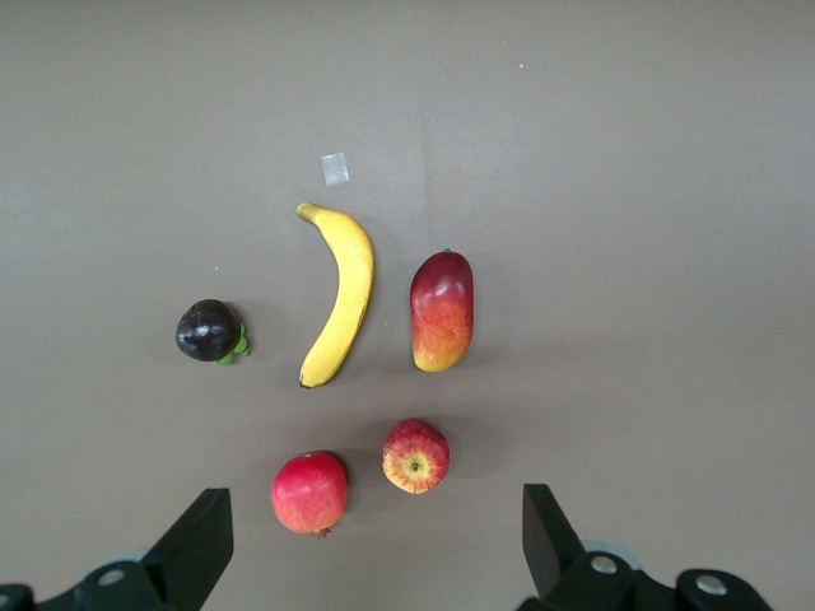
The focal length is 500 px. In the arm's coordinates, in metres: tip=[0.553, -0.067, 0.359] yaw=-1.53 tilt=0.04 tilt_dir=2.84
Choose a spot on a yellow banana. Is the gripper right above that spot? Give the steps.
Yellow banana: at (340, 294)
Going straight down, the gripper lands at: (407, 325)
Gap right in the picture ≈ -0.065 m
Gap up in the picture ≈ 0.038 m
Picture right, in the arm's axes = (cos(yaw), sin(yaw)) = (cos(-1.53), sin(-1.53)) = (0.041, -0.999)
Picture up, in the arm's axes = (-sin(yaw), cos(yaw)) = (0.999, 0.041)
Move = gap right × picture right + gap up × picture up = -0.065 × (0.041, -0.999) + 0.038 × (0.999, 0.041) = (0.035, 0.066) m
Goal = tip + move = (0.553, -0.067) + (0.035, 0.066) = (0.588, -0.001) m
Distance to move = √(0.035² + 0.066²) = 0.075 m
Lined up (within 0.02 m)? 0.075 ≥ 0.02, so no
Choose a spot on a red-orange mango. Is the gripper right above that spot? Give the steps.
Red-orange mango: at (442, 311)
Going straight down, the gripper lands at: (407, 325)
Gap right in the picture ≈ 0.035 m
Gap up in the picture ≈ 0.022 m
Picture right, in the arm's axes = (cos(yaw), sin(yaw)) = (cos(-1.53), sin(-1.53)) = (0.041, -0.999)
Picture up, in the arm's axes = (-sin(yaw), cos(yaw)) = (0.999, 0.041)
Move = gap right × picture right + gap up × picture up = 0.035 × (0.041, -0.999) + 0.022 × (0.999, 0.041) = (0.023, -0.034) m
Goal = tip + move = (0.553, -0.067) + (0.023, -0.034) = (0.576, -0.101) m
Distance to move = √(0.023² + (-0.034)²) = 0.041 m
Lined up (within 0.02 m)? 0.041 ≥ 0.02, so no
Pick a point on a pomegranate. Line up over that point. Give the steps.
Pomegranate: at (311, 491)
Going straight down, the gripper lands at: (407, 325)
Gap right in the picture ≈ -0.097 m
Gap up in the picture ≈ -0.154 m
Picture right, in the arm's axes = (cos(yaw), sin(yaw)) = (cos(-1.53), sin(-1.53)) = (0.041, -0.999)
Picture up, in the arm's axes = (-sin(yaw), cos(yaw)) = (0.999, 0.041)
Move = gap right × picture right + gap up × picture up = -0.097 × (0.041, -0.999) + (-0.154) × (0.999, 0.041) = (-0.158, 0.091) m
Goal = tip + move = (0.553, -0.067) + (-0.158, 0.091) = (0.395, 0.024) m
Distance to move = √((-0.158)² + 0.091²) = 0.182 m
Already lined up (within 0.02 m)? 0.182 ≥ 0.02, so no
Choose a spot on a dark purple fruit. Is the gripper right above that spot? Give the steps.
Dark purple fruit: at (206, 331)
Going straight down, the gripper lands at: (407, 325)
Gap right in the picture ≈ -0.193 m
Gap up in the picture ≈ 0.007 m
Picture right, in the arm's axes = (cos(yaw), sin(yaw)) = (cos(-1.53), sin(-1.53)) = (0.041, -0.999)
Picture up, in the arm's axes = (-sin(yaw), cos(yaw)) = (0.999, 0.041)
Move = gap right × picture right + gap up × picture up = -0.193 × (0.041, -0.999) + 0.007 × (0.999, 0.041) = (-0.001, 0.193) m
Goal = tip + move = (0.553, -0.067) + (-0.001, 0.193) = (0.552, 0.126) m
Distance to move = √((-0.001)² + 0.193²) = 0.193 m
Lined up (within 0.02 m)? 0.193 ≥ 0.02, so no
